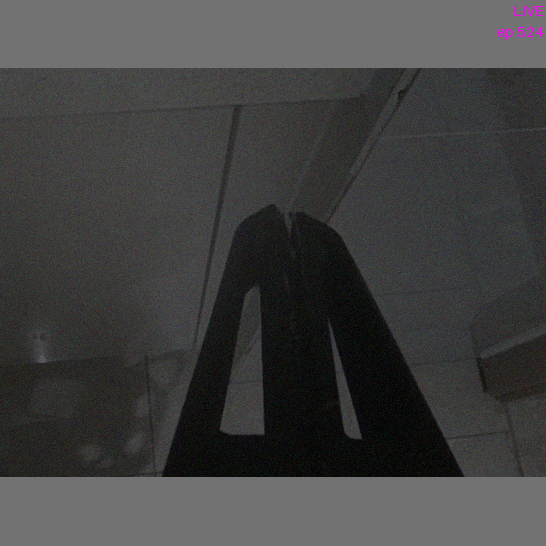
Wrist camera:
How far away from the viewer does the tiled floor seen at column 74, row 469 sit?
The camera is 1.095 metres from the tiled floor seen at column 74, row 469.
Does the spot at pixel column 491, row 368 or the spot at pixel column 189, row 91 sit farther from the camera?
The spot at pixel column 491, row 368, I'd say.
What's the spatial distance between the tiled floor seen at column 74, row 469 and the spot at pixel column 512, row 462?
roughly 0.723 metres
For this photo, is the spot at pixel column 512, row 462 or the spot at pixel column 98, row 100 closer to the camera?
The spot at pixel column 98, row 100 is nearer the lens.
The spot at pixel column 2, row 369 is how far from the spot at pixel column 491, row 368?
The distance is about 0.815 metres.
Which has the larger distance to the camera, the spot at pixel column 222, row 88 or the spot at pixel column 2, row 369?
That would be the spot at pixel column 2, row 369.
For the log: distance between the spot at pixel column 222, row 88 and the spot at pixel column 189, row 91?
My estimate is 0.015 metres.
